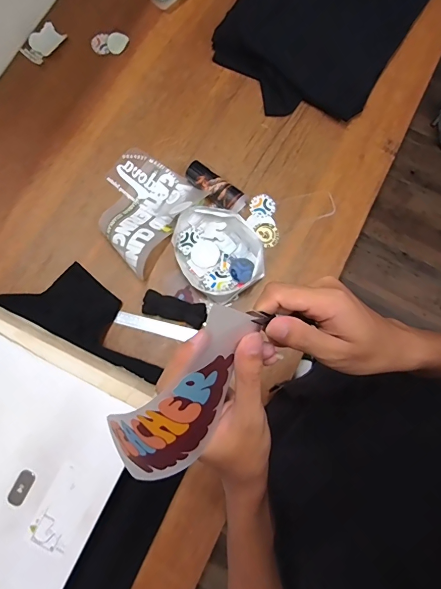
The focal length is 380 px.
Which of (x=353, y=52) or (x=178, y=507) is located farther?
(x=353, y=52)

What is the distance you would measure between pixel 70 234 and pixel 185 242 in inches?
9.92

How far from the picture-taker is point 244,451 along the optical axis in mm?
262

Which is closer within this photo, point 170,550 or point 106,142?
point 170,550

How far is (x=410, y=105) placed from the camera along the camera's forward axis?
89.2 cm

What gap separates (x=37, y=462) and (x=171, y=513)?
27.6 centimetres

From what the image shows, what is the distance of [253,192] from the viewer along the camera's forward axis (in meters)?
0.84

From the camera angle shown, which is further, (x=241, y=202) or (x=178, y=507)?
(x=241, y=202)

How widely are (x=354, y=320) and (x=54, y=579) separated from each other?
0.56 m

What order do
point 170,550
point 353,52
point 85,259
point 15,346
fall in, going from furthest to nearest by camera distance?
point 353,52, point 85,259, point 170,550, point 15,346

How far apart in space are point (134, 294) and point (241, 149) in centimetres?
40.3

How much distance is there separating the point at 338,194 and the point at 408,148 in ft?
3.67

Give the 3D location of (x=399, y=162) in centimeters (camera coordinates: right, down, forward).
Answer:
(79.3, -58.3, 167.4)

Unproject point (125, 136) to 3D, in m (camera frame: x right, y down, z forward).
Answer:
(-0.216, -0.359, 0.860)

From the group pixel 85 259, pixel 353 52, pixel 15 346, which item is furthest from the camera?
pixel 353 52

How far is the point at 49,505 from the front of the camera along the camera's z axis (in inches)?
21.51

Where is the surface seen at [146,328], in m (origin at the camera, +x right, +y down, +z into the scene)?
(-0.152, 0.070, 0.774)

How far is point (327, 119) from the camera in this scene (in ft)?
2.87

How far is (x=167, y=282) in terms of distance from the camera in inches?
31.11

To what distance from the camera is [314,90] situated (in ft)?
2.85

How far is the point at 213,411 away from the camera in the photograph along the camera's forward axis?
9.96 inches

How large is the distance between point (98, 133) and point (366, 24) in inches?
27.36

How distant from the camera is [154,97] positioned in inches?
34.99
